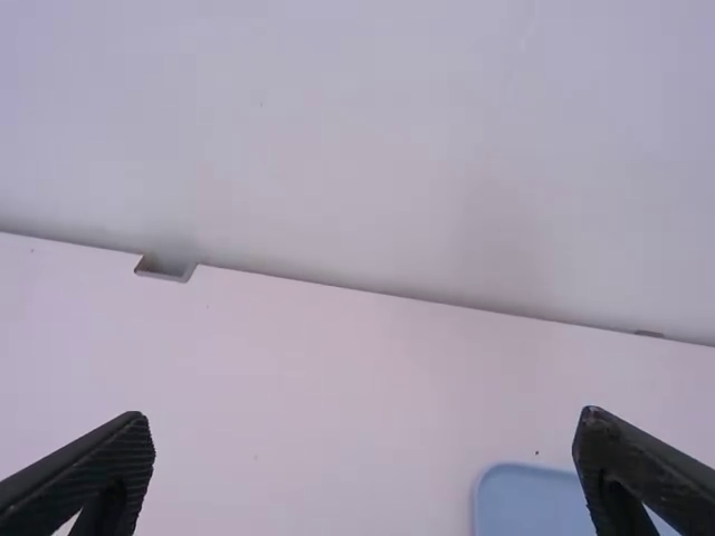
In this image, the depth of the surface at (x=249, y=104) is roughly 39cm.
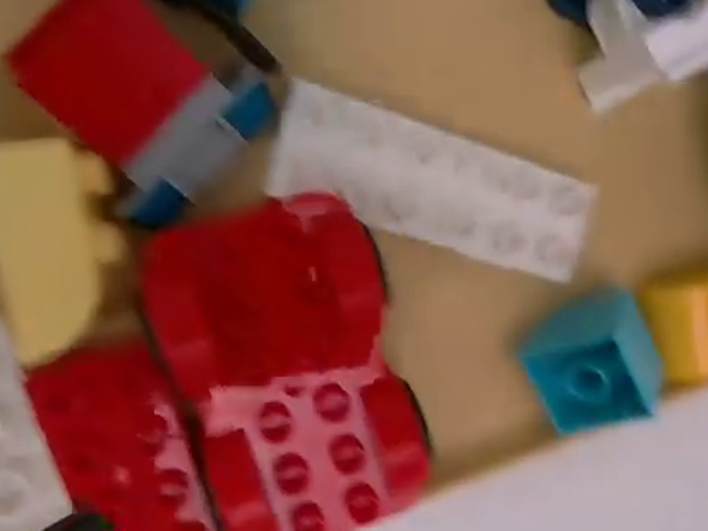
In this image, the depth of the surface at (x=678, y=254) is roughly 22cm.
